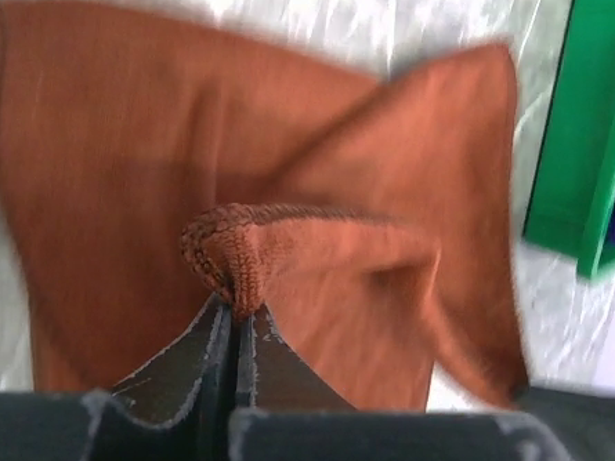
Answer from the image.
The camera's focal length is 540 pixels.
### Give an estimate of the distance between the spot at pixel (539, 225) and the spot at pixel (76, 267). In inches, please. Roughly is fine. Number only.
15

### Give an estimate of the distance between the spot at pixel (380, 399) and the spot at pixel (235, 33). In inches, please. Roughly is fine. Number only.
10

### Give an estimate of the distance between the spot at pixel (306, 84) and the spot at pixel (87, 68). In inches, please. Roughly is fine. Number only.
4

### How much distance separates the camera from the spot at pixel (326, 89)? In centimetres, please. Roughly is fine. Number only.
25

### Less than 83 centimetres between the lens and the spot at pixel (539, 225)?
yes

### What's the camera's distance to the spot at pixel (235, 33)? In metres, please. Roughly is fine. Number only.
0.21

